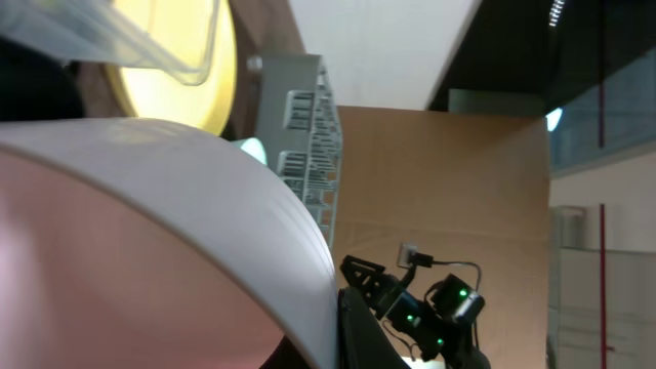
Please tell me whether the point at (400, 126) or the point at (431, 33) is farther from the camera.
the point at (400, 126)
Taking depth into account, what's the distance between the point at (400, 126) and the point at (431, 33)? Roughly is fine.
43 cm
How far does the point at (415, 146) sit from the point at (496, 251)? Roughly is fine.
44 cm
Next, the distance between the point at (475, 190) and the point at (453, 318). Roughly is fine.
70 cm
Need to know if the point at (453, 318) is further from the camera than the point at (475, 190). Yes or no?
no
